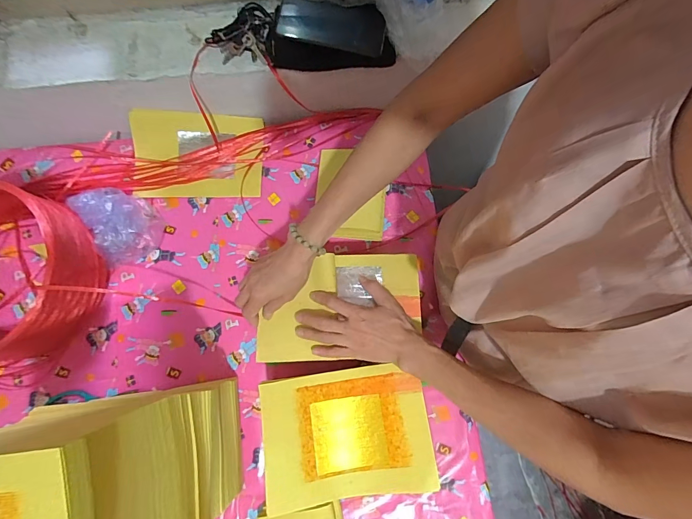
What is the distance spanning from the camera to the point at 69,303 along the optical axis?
56.8 cm

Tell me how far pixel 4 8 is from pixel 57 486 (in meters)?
0.706

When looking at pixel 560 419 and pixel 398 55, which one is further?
pixel 398 55

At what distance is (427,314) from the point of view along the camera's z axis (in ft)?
2.051

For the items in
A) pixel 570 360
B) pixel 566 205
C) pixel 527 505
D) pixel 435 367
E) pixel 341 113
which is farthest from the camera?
pixel 527 505

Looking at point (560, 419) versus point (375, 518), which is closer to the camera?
point (560, 419)

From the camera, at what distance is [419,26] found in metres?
0.529

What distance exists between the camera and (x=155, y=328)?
2.027ft

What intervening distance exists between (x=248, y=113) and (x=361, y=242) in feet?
1.060

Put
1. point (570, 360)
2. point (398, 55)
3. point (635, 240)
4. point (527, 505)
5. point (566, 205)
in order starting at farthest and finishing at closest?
1. point (527, 505)
2. point (398, 55)
3. point (570, 360)
4. point (566, 205)
5. point (635, 240)

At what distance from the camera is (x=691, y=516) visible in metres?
0.250

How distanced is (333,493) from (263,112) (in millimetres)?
633

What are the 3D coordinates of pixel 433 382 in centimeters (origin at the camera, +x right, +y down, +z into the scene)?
(10.4, 14.6, 43.2)

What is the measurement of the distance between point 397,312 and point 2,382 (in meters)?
0.644

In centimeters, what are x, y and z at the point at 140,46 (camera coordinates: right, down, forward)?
(-33.5, -34.8, 58.3)

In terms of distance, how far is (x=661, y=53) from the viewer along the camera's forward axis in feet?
0.603

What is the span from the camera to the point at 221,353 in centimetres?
61.2

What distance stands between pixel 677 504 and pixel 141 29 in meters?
0.867

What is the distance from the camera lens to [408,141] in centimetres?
40.2

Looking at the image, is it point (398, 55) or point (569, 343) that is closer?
point (569, 343)

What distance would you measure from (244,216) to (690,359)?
61.1 centimetres

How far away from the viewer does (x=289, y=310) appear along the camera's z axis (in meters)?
0.534

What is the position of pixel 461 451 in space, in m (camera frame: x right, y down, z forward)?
(0.182, 0.304, 0.576)
